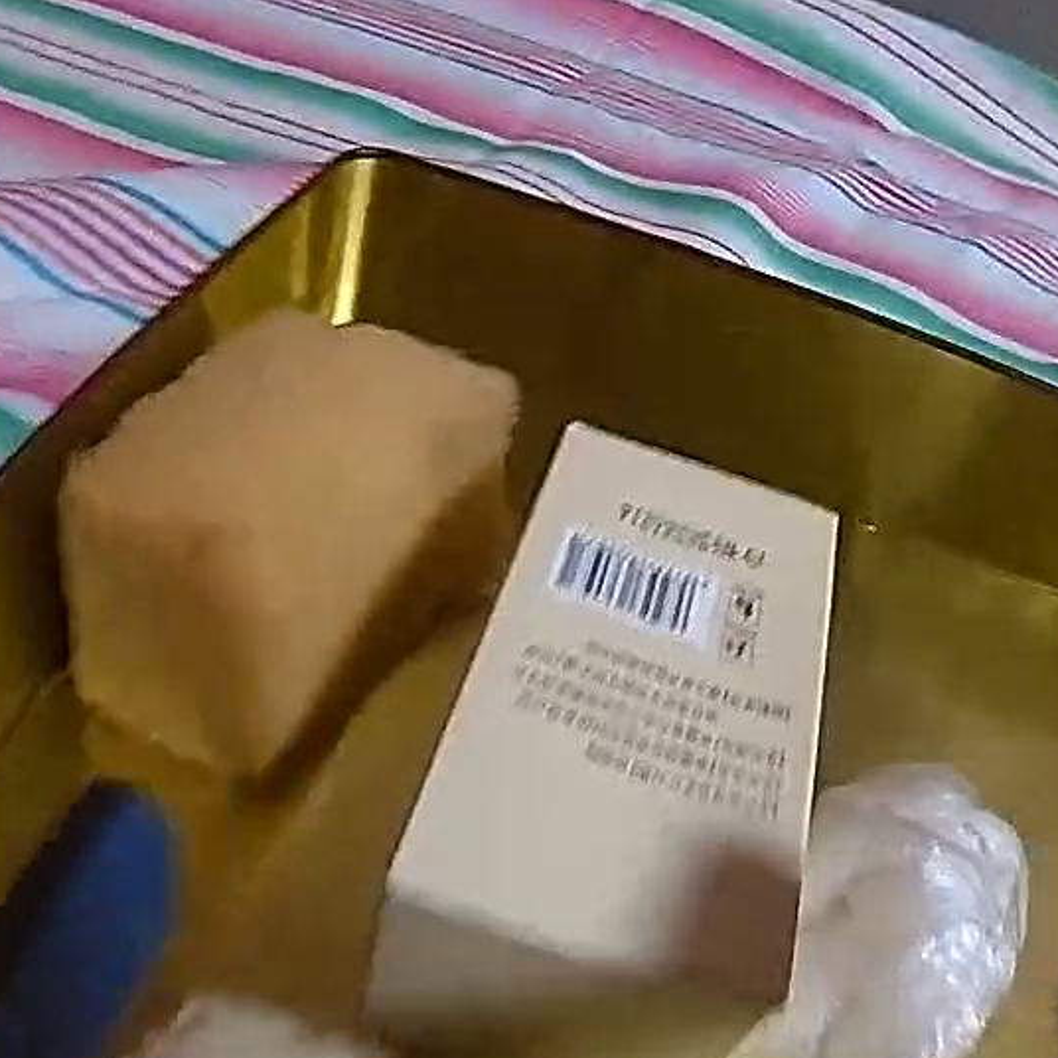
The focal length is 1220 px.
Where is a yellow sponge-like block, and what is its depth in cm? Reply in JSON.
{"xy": [293, 504], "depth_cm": 17.4}
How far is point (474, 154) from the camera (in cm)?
35.0
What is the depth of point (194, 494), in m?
0.169
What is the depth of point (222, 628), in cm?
16.9
